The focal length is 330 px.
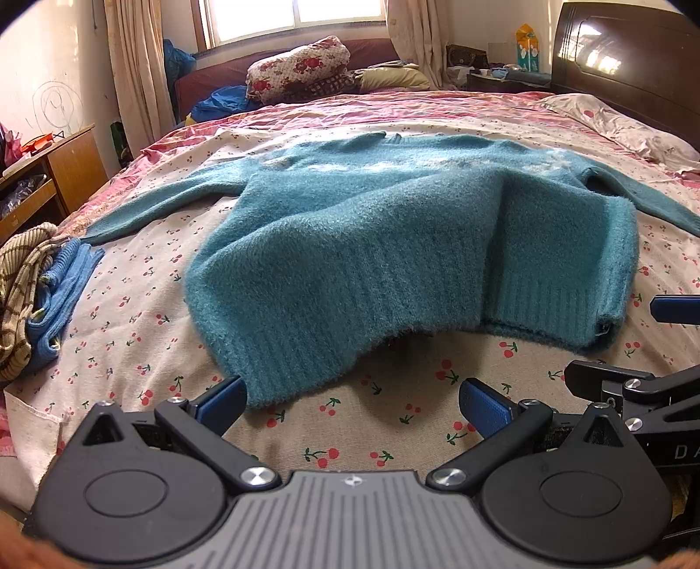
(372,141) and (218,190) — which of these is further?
(372,141)

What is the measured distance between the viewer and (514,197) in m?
0.23

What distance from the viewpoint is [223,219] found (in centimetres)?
32.7

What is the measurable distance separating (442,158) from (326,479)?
1.397 ft

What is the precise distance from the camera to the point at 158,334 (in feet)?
0.76

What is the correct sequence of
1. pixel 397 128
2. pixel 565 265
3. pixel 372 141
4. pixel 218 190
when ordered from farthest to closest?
pixel 397 128, pixel 372 141, pixel 218 190, pixel 565 265

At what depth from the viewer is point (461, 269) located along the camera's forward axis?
165mm

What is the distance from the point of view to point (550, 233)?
22.6cm

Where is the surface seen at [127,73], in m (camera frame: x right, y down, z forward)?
(-1.542, -1.581, 1.403)

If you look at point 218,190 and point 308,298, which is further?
point 218,190

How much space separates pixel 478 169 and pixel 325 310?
0.15 metres

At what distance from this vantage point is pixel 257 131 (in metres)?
0.64

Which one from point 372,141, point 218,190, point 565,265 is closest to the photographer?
point 565,265

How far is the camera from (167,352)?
21.6 centimetres

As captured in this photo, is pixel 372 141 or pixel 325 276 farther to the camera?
pixel 372 141

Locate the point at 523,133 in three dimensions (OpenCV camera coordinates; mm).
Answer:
(396, -396, 606)

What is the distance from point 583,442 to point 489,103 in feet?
3.62

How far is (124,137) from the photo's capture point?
1.72 meters

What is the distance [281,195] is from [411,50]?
215.6 cm

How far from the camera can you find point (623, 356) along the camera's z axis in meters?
0.17

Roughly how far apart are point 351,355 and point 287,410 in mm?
59

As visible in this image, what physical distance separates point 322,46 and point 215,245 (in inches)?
69.42

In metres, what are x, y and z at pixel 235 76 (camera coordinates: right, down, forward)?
(-0.778, -1.512, 1.683)
